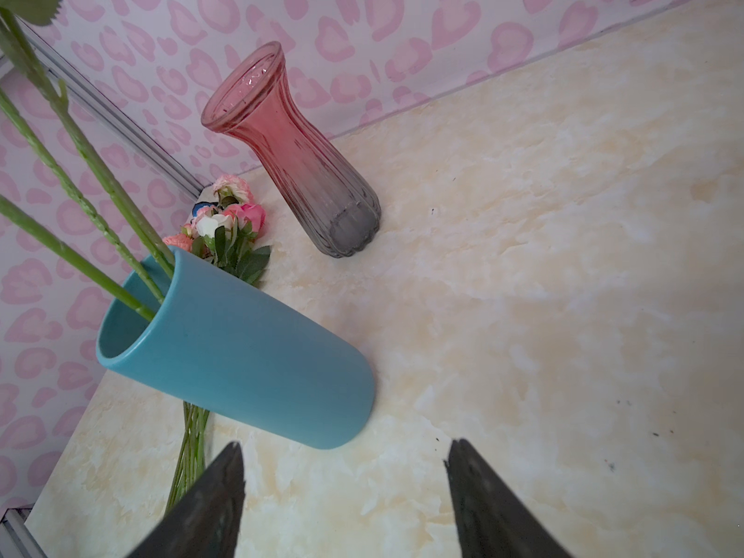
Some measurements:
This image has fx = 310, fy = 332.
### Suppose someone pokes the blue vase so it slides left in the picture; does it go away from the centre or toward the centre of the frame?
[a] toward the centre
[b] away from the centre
b

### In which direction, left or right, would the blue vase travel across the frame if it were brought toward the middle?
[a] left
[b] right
b

